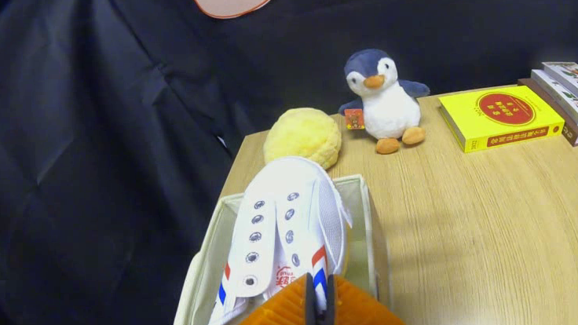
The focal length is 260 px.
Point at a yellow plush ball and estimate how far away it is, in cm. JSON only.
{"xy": [304, 137], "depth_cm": 47.0}
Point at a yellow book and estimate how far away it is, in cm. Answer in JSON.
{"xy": [500, 118], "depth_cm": 43.0}
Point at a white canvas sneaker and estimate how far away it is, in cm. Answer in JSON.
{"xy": [280, 224], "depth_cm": 17.2}
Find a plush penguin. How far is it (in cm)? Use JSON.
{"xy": [382, 102], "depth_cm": 46.6}
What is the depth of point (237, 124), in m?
0.955
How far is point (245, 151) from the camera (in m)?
0.703
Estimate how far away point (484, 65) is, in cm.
57.5
